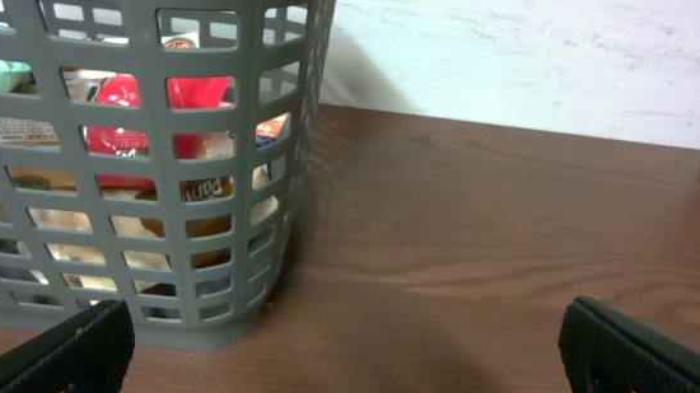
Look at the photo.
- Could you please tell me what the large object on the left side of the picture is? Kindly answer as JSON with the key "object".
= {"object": "basket"}
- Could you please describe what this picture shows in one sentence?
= A grey plastic basket filled with assorted packaged items stands on a brown wooden surface in front of a white wall, with two dark gripper fingers at the lower edges.
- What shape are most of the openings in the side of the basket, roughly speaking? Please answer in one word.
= Rectangular
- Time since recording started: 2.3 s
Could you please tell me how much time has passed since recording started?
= 2.3 seconds
- distance camera the surface at (x=406, y=56)
In m, please. Leave out the unit.
= 0.570
- Give me the depth of the surface at (x=38, y=332). In m, please. Leave out the unit.
= 0.264
- Work out how far the surface at (x=559, y=36) is from the camera's viewpoint. In m, please. Leave out the unit.
= 0.540
- Is the surface at (x=419, y=209) more in the foreground than the container at pixel (x=133, y=146)? (yes/no)
= no
